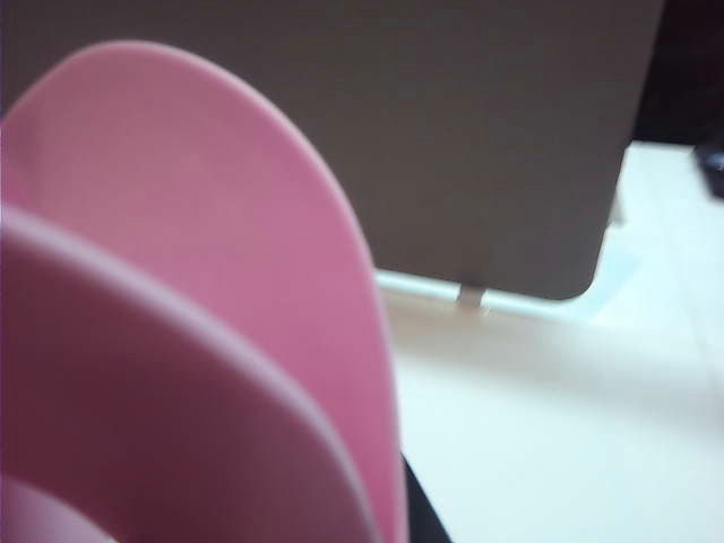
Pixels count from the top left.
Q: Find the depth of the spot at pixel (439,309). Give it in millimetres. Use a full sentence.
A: The spot at pixel (439,309) appears at a camera distance of 497 millimetres.
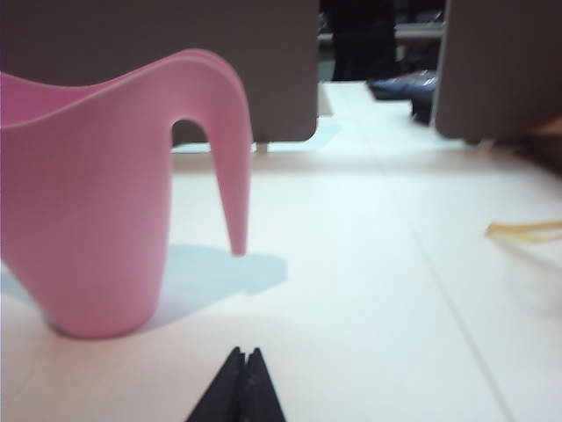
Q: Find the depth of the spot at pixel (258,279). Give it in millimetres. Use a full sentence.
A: The spot at pixel (258,279) appears at a camera distance of 393 millimetres.
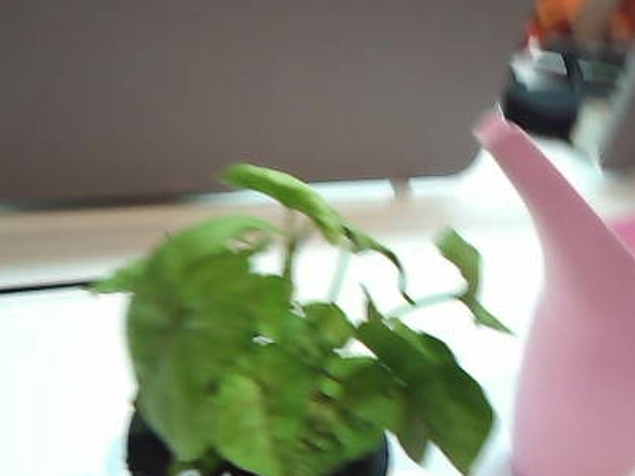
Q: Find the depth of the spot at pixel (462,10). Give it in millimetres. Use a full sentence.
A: The spot at pixel (462,10) appears at a camera distance of 793 millimetres.
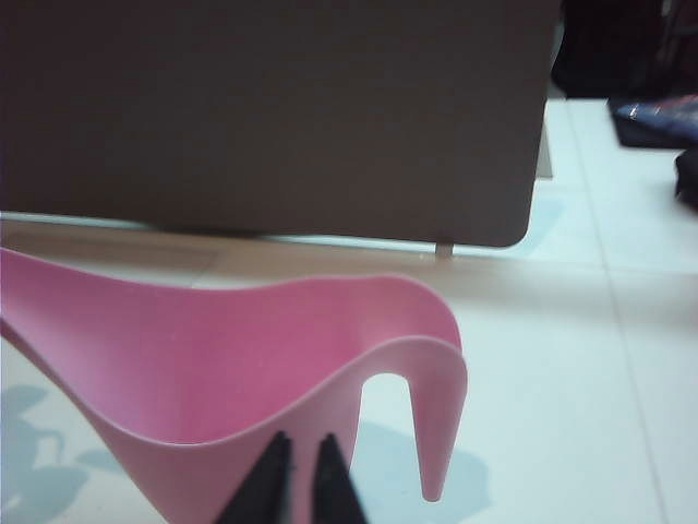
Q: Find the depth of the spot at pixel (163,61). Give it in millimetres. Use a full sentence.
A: The spot at pixel (163,61) appears at a camera distance of 599 millimetres.
